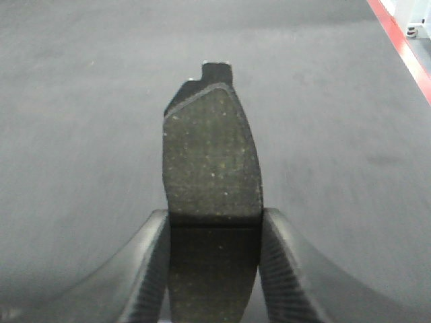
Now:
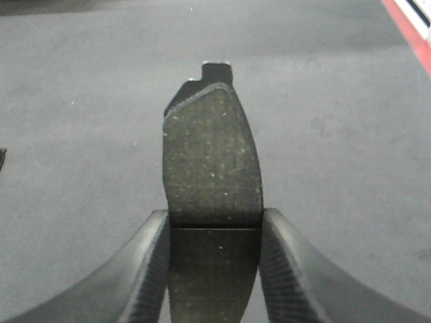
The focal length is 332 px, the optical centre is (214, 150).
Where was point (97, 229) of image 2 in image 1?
[122, 148]
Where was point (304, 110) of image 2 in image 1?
[288, 67]
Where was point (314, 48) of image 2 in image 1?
[299, 22]
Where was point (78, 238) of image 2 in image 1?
[106, 154]
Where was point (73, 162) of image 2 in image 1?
[97, 104]
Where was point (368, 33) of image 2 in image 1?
[345, 11]
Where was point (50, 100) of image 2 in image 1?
[73, 61]
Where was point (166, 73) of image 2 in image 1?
[172, 41]
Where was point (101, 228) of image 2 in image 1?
[124, 147]
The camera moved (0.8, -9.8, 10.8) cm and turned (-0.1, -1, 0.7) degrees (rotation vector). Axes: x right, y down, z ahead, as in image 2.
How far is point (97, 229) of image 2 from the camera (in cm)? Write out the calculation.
Same point in image 1: (122, 148)
Lens distortion: small
Corrected for the turn = (122, 148) rotated by (0.1, 1, -0.7) degrees = (128, 149)
Shift in y = 149 - 229 = -80 px
Pixels from centre = 149 - 150 = -1 px
Depth = (focal length * move down - pixels from centre * move ahead) / shift = (332 * (-9.8) - (-1) * 10.8) / (-80) = (-3253.6 - (-10.8)) / (-80) = -3242.8 / (-80) = 40.5 cm
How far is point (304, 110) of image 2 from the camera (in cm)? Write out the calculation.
Same point in image 1: (288, 67)
Lens distortion: small
Corrected for the turn = (288, 67) rotated by (0.1, 1, -0.7) degrees = (293, 65)
Shift in y = 65 - 110 = -45 px
Pixels from centre = 65 - 150 = -85 px
Depth = (focal length * move down - pixels from centre * move ahead) / shift = (332 * (-9.8) - (-85) * 10.8) / (-45) = (-3253.6 - (-918)) / (-45) = -2335.6 / (-45) = 51.9 cm
